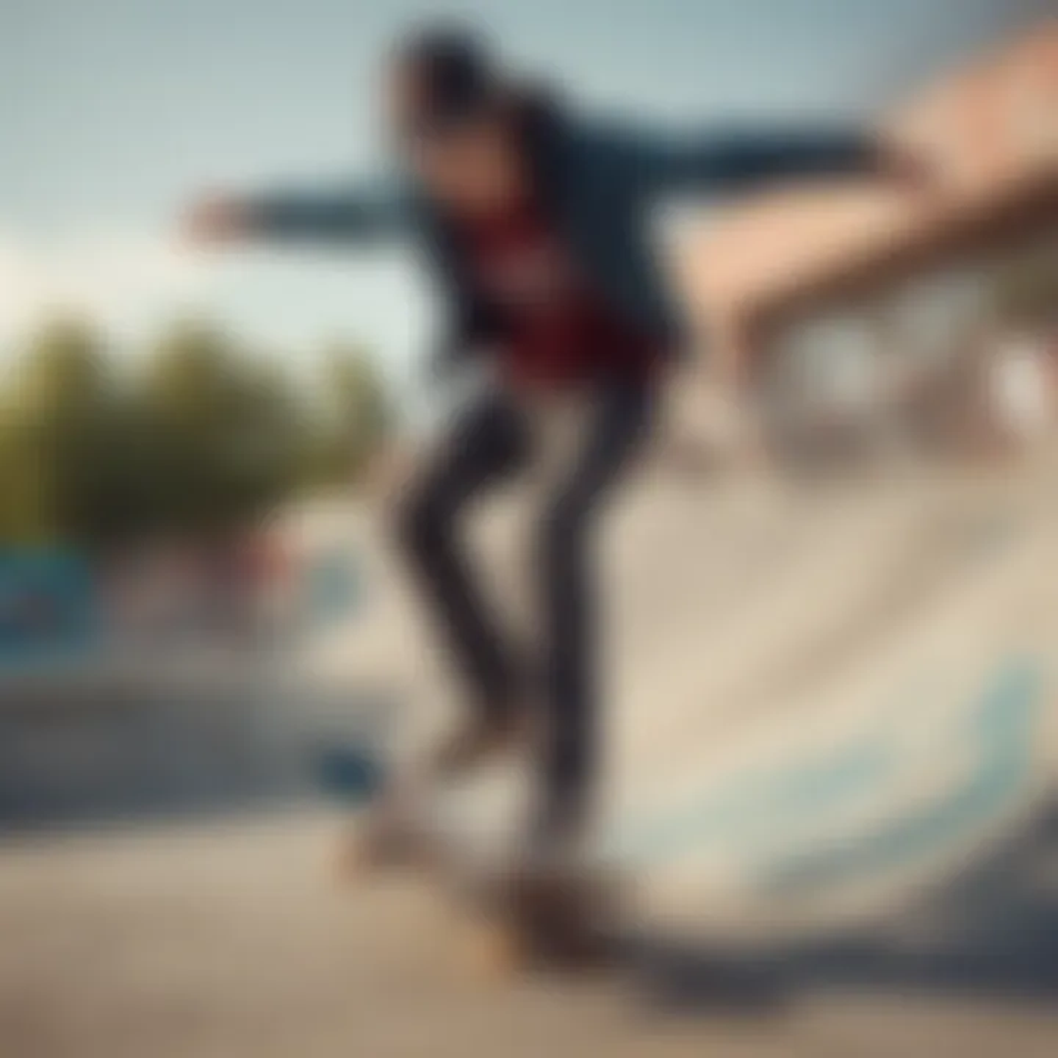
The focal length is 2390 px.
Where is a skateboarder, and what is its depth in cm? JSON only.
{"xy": [542, 346], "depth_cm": 493.4}
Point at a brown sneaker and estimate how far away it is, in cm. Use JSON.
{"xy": [481, 742], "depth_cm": 490.9}
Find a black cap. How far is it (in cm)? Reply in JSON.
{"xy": [450, 75], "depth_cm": 494.7}
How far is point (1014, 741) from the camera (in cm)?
502.9
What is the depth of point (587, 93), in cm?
498.0
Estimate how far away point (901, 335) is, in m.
5.062
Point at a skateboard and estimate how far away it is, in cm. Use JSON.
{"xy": [497, 898], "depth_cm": 489.6}
